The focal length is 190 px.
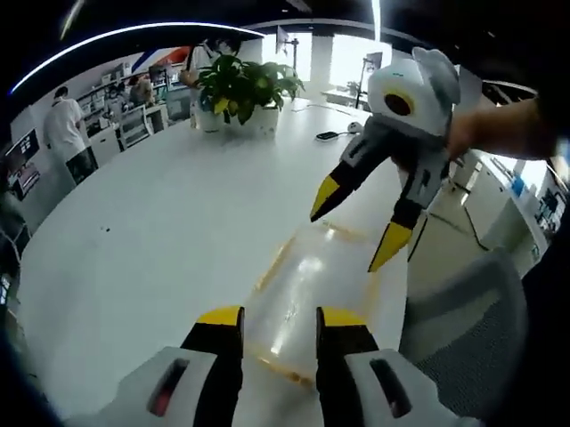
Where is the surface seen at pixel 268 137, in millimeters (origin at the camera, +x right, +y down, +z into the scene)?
(-49, -307, 648)

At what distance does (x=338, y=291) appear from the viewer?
24.5 centimetres

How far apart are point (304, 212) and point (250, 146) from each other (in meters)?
0.356

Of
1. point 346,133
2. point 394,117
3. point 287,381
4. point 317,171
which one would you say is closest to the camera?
point 394,117

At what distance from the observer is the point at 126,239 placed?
11.41 inches

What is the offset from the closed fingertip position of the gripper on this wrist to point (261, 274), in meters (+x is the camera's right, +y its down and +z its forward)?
(-0.027, 0.027, 0.138)

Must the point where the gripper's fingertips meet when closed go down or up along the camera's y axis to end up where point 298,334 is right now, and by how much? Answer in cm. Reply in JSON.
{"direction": "down", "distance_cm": 8.9}

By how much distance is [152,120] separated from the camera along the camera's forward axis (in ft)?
7.268

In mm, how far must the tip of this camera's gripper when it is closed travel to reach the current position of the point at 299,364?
129

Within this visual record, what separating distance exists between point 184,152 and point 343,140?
602mm

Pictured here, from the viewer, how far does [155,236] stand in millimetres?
303

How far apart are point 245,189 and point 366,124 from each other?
29.8 centimetres

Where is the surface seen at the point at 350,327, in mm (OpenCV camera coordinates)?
(34, 53, 78)

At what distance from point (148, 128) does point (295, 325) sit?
3.289m

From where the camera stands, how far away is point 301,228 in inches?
12.99

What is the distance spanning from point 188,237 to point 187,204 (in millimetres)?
98

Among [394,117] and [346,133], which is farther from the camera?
[346,133]

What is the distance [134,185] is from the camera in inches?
17.01

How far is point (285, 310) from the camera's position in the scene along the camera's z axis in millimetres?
225

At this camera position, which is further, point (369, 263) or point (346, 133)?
point (346, 133)

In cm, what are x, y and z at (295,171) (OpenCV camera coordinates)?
(3.5, -12.8, 47.4)

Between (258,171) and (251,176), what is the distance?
3.1 cm

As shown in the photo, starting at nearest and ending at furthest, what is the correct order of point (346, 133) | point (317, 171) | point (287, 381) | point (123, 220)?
1. point (287, 381)
2. point (123, 220)
3. point (317, 171)
4. point (346, 133)

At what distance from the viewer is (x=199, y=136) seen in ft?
2.267

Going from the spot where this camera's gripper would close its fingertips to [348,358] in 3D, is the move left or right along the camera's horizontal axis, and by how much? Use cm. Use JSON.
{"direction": "right", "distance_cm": 2.7}

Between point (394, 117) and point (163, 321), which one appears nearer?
point (394, 117)

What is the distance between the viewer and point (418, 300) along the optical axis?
0.211 meters
